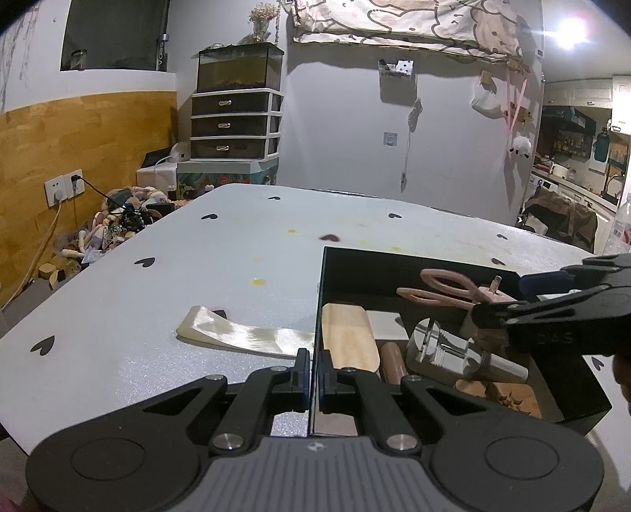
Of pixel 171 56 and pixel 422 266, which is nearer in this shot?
pixel 422 266

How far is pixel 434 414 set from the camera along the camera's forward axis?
65 mm

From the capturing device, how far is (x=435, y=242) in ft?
1.525

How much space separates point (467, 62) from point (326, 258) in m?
1.197

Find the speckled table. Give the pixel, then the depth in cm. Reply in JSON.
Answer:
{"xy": [197, 284], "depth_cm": 29.8}

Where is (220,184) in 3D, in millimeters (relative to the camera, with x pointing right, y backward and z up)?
(-342, -987, 375)

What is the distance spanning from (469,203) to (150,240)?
1212 millimetres

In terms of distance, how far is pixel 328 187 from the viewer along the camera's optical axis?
1.223 metres

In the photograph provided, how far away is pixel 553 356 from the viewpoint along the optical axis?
0.576 ft

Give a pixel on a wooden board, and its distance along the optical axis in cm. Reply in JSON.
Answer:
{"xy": [347, 334], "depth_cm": 21.6}

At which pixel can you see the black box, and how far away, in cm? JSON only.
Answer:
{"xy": [448, 262], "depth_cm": 24.4}

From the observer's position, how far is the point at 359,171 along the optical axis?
1.165 meters

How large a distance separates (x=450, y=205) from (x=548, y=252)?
27.25 inches

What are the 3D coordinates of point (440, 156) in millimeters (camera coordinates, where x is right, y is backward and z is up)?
(521, -1054, 541)

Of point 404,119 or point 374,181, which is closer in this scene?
point 404,119

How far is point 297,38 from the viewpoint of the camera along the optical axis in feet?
2.825

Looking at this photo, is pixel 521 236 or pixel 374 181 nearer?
pixel 521 236

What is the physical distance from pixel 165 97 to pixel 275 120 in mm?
569

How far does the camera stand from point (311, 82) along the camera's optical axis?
994 mm

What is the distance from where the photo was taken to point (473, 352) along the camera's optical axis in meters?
0.200

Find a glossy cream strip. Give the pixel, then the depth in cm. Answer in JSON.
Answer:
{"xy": [244, 336], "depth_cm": 23.3}
